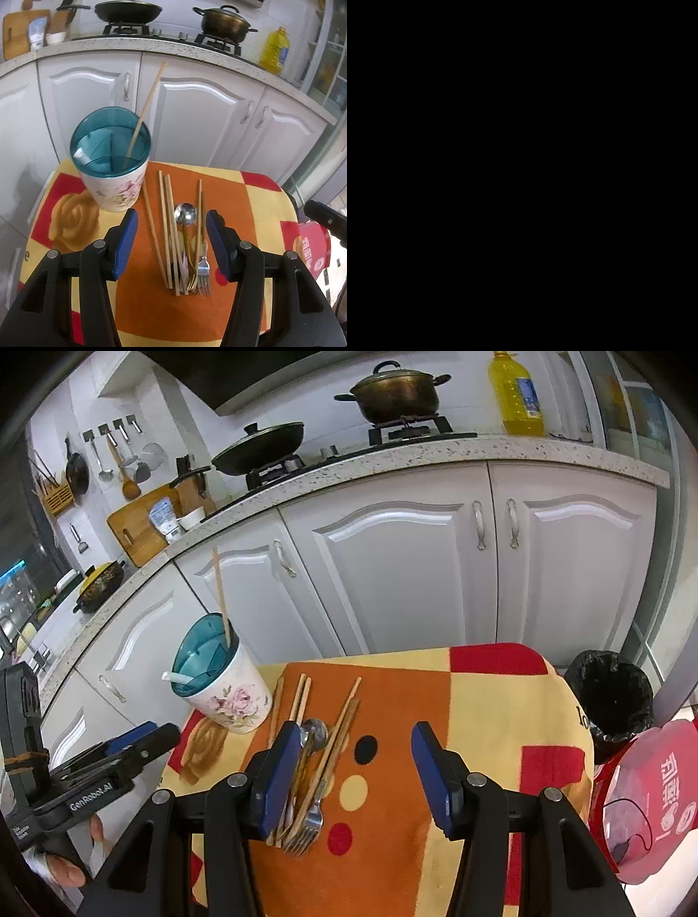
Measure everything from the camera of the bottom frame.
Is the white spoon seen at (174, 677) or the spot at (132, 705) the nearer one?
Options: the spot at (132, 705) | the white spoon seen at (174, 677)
the white spoon seen at (174, 677)
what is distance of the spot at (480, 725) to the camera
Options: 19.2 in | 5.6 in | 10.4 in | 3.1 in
10.4 in
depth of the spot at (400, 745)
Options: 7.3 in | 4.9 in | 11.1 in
11.1 in
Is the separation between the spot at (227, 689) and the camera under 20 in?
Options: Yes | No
Yes
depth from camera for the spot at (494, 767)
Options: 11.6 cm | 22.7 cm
22.7 cm
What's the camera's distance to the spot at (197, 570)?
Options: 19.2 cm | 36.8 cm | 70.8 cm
70.8 cm
